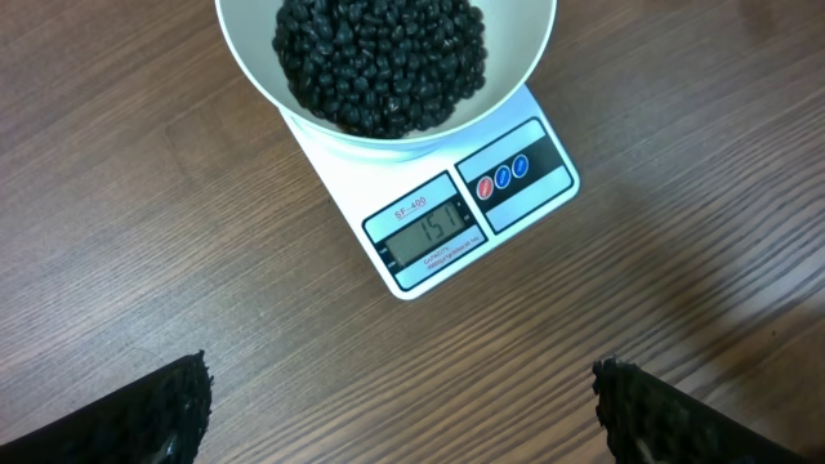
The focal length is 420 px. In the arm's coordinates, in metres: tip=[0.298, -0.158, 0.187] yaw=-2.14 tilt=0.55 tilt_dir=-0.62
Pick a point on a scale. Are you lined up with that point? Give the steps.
Scale: pixel (433, 206)
Spot straight below the gripper: (403, 308)
Error right in the image ≈ 0.019 m
Error up in the image ≈ 0.068 m
Image right, in the arm's axes = (cos(yaw), sin(yaw)) = (cos(-2.14), sin(-2.14)) = (-0.539, -0.842)
Image up, in the arm's axes = (-sin(yaw), cos(yaw)) = (0.842, -0.539)
Move = error right * image right + error up * image up = 0.019 * (-0.539, -0.842) + 0.068 * (0.842, -0.539) = (0.047, -0.053) m
New position = tip + move = (0.298, -0.158) + (0.047, -0.053) = (0.345, -0.211) m
Distance to move = sqrt(0.047^2 + (-0.053)^2) = 0.071 m
Lined up (within 0.02 m)? 0.071 >= 0.02, so no
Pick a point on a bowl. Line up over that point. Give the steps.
Bowl: pixel (517, 18)
Spot straight below the gripper: (403, 308)
Error right in the image ≈ 0.063 m
Error up in the image ≈ 0.170 m
Image right, in the arm's axes = (cos(yaw), sin(yaw)) = (cos(-2.14), sin(-2.14)) = (-0.539, -0.842)
Image up, in the arm's axes = (-sin(yaw), cos(yaw)) = (0.842, -0.539)
Move = error right * image right + error up * image up = 0.063 * (-0.539, -0.842) + 0.170 * (0.842, -0.539) = (0.109, -0.145) m
New position = tip + move = (0.298, -0.158) + (0.109, -0.145) = (0.407, -0.303) m
Distance to move = sqrt(0.109^2 + (-0.145)^2) = 0.181 m
Lined up before moving (within 0.02 m)? 0.181 >= 0.02, so no
